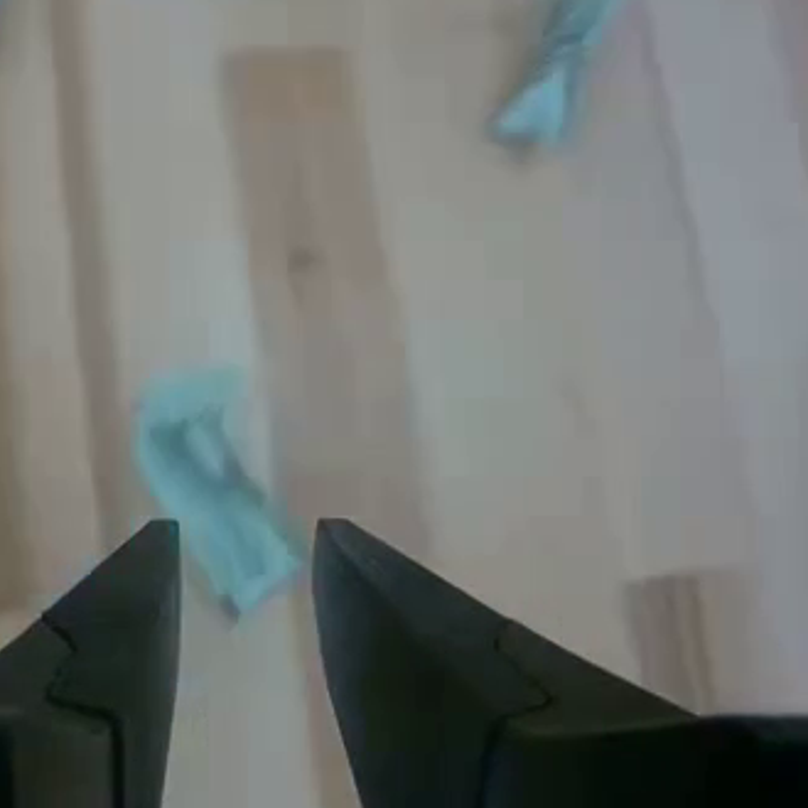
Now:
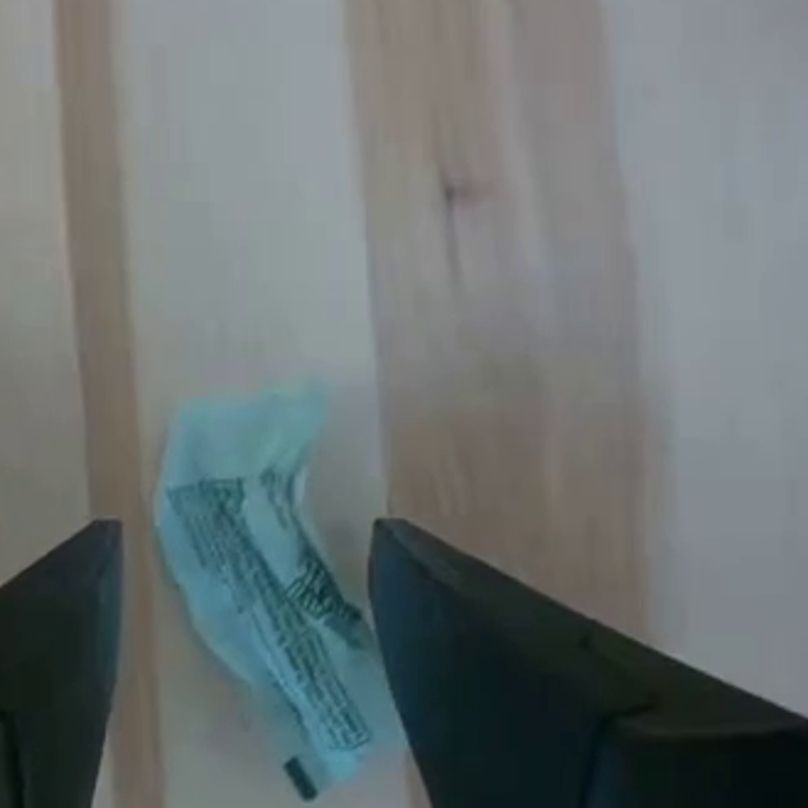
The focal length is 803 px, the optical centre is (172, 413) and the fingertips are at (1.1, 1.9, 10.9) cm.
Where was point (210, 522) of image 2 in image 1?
[171, 446]
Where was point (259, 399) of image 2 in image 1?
[193, 373]
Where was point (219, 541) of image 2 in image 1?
[177, 456]
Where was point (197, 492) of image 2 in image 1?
[163, 429]
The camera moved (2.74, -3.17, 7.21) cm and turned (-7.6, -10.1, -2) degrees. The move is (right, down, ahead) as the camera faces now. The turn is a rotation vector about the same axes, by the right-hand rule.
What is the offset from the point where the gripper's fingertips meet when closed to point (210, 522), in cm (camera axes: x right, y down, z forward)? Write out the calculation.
In image 1: (171, 446)
Lens distortion: small
With the camera's turn undone = (171, 446) rotated by (7.6, 10.1, 2) degrees = (315, 341)
Shift in y = 341 - 522 = -181 px
Pixels from centre = 341 - 413 = -72 px
Depth = (focal length * move down - pixels from centre * move ahead) / shift = (803 * (-3.17) - (-72) * 7.21) / (-181) = (-2545.51 - (-519.12)) / (-181) = -2026.39 / (-181) = 11.2 cm
Right of the camera = (x - centre x) * depth / focal length = (210 - 172) * 11.2 / 803 = 0.5 cm
Down from the camera = (y - centre y) * depth / focal length = (522 - 413) * 11.2 / 803 = 1.5 cm
Offset = (right, down, depth) - fingertips = (0.5, 1.5, 11.2) - (1.1, 1.9, 10.9) = (-0.6, -0.4, 0.3) cm
If I closed now, would that point be between the fingertips? yes
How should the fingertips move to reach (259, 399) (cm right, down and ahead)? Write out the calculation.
In image 1: (193, 373)
Lens distortion: small
With the camera's turn undone = (193, 373) rotated by (7.6, 10.1, 2) degrees = (342, 266)
Shift in y = 266 - 399 = -133 px
Pixels from centre = 266 - 413 = -147 px
Depth = (focal length * move down - pixels from centre * move ahead) / shift = (803 * (-3.17) - (-147) * 7.21) / (-133) = (-2545.51 - (-1059.87)) / (-133) = -1485.64 / (-133) = 11.2 cm
Right of the camera = (x - centre x) * depth / focal length = (259 - 172) * 11.2 / 803 = 1.2 cm
Down from the camera = (y - centre y) * depth / focal length = (399 - 413) * 11.2 / 803 = -0.2 cm
Offset = (right, down, depth) - fingertips = (1.2, -0.2, 11.2) - (1.1, 1.9, 10.9) = (0.1, -2.1, 0.3) cm
If I closed now, would that point be between the fingertips? no
